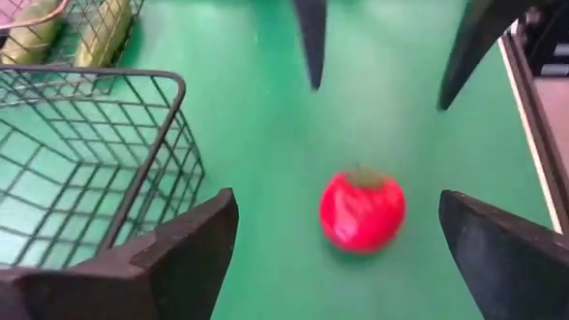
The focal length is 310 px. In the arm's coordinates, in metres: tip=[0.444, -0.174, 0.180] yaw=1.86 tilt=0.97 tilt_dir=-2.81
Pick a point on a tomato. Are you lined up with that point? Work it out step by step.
Tomato: at (363, 209)
Spot straight below the gripper: (336, 298)
Gap right in the picture ≈ 0.020 m
Gap up in the picture ≈ 0.046 m
Picture right, in the arm's axes = (cos(yaw), sin(yaw)) = (cos(1.86), sin(1.86)) = (-0.285, 0.958)
Picture up, in the arm's axes = (-sin(yaw), cos(yaw)) = (-0.958, -0.285)
Move = gap right × picture right + gap up × picture up = 0.020 × (-0.285, 0.958) + 0.046 × (-0.958, -0.285) = (-0.050, 0.006) m
New position = tip + move = (0.444, -0.174) + (-0.050, 0.006) = (0.394, -0.168) m
Distance to move = √((-0.050)² + 0.006²) = 0.050 m
Lined up (within 0.02 m)? 0.050 ≥ 0.02, so no
